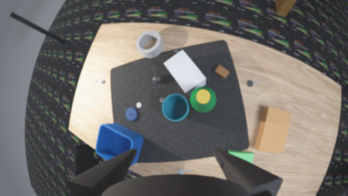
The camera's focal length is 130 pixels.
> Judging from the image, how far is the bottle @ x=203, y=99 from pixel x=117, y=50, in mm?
About 494 millimetres.
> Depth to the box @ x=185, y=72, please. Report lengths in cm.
It's roughly 39.6 centimetres from the lens.
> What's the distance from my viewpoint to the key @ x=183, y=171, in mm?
Roughly 436 millimetres.
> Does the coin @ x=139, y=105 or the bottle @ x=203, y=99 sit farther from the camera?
The coin, by depth.
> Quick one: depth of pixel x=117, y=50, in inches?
Maybe 22.3 inches.
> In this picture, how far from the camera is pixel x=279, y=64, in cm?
It's 40.5 centimetres away.
